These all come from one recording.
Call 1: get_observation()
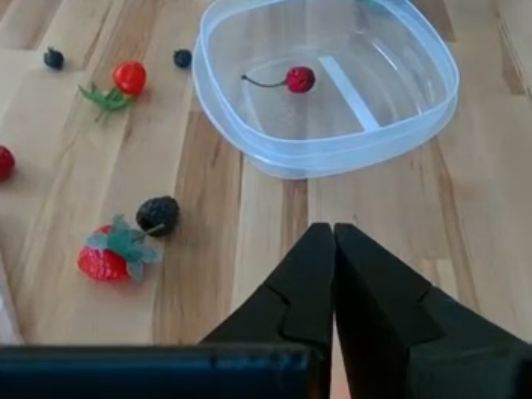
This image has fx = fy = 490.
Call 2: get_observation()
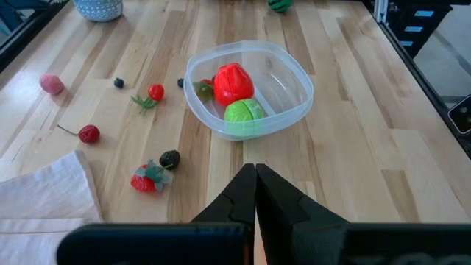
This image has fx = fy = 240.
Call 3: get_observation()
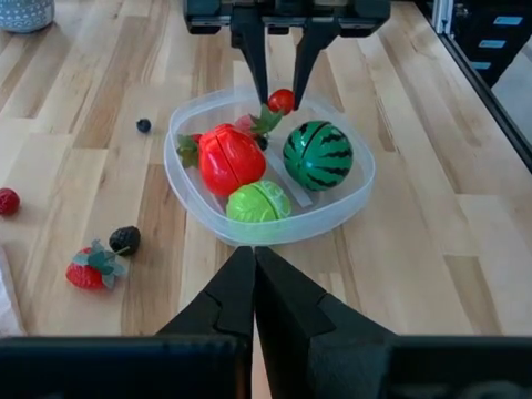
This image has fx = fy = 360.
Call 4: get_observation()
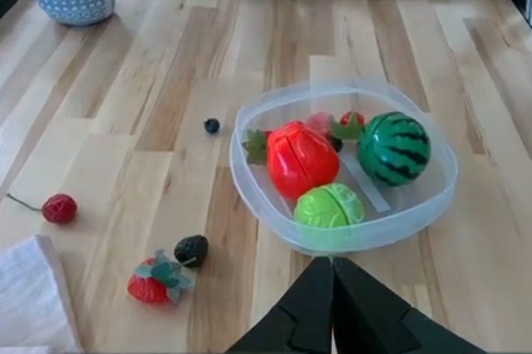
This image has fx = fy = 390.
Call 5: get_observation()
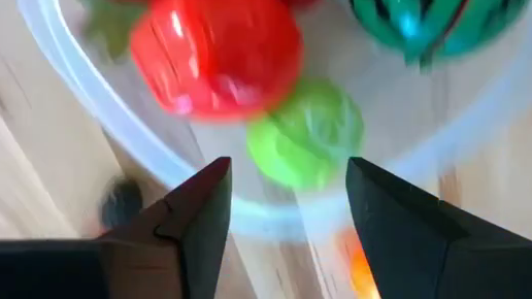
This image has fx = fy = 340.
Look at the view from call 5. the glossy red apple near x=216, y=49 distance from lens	11 centimetres
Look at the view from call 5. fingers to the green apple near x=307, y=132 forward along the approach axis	3 centimetres
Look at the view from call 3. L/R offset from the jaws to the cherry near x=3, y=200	21 centimetres to the left
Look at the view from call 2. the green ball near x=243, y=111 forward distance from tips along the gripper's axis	20 centimetres
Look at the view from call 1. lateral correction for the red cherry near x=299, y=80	1 centimetre to the left
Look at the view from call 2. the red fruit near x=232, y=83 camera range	33 centimetres
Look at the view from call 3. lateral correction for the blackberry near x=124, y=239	Left
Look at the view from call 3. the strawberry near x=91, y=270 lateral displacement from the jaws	11 centimetres to the left
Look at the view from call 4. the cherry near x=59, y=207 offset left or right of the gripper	21 centimetres to the left
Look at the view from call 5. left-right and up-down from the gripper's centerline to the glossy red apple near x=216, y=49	3 centimetres to the left and 4 centimetres up
